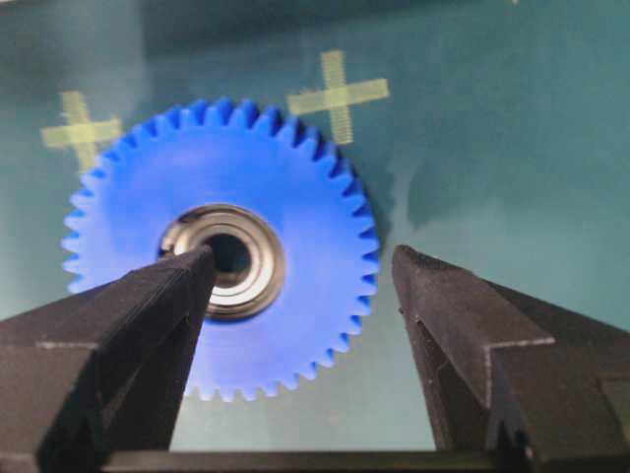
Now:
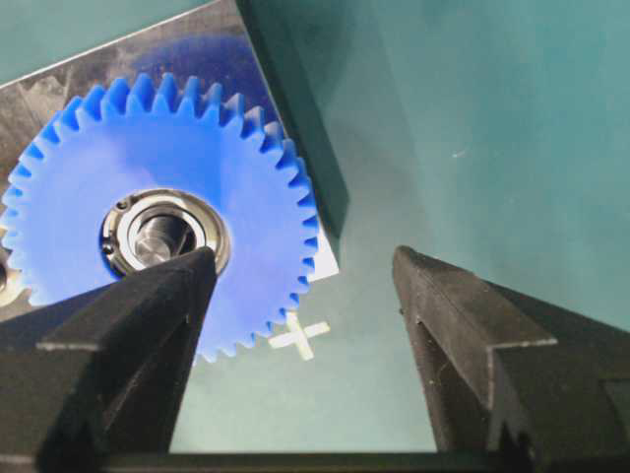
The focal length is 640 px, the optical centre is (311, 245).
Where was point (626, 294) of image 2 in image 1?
out of view
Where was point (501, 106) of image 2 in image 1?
out of view
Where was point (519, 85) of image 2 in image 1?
out of view
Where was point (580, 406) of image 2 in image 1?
on the gripper
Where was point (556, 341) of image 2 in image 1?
on the gripper
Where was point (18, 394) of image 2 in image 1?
on the gripper
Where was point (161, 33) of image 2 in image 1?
out of view
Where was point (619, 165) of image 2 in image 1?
out of view
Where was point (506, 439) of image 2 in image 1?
on the gripper
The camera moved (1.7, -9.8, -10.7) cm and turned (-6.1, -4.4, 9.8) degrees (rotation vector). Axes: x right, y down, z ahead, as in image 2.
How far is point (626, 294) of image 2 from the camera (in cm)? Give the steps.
Match in image 1: out of view, so can't triangulate
Depth by eye ≈ 26.2 cm
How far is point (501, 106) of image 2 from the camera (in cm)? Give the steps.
Match in image 1: out of view, so can't triangulate
Depth by eye ≈ 22.8 cm
